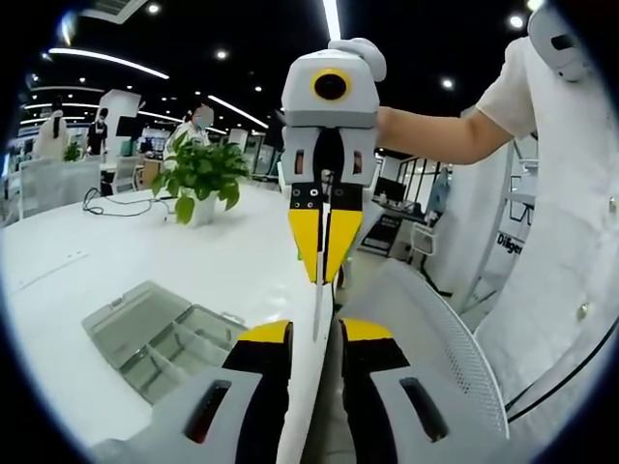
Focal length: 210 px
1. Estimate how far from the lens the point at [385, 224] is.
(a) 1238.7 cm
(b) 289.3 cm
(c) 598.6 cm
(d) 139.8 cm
(b) 289.3 cm
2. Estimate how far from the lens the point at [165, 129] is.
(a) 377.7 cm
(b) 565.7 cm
(a) 377.7 cm
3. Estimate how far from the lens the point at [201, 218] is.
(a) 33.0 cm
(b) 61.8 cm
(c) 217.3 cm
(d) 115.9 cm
(b) 61.8 cm
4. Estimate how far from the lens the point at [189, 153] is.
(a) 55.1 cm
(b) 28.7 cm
(a) 55.1 cm
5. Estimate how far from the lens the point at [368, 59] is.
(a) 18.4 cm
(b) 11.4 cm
(b) 11.4 cm
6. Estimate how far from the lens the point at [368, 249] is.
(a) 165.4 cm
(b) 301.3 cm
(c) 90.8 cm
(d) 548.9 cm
(b) 301.3 cm
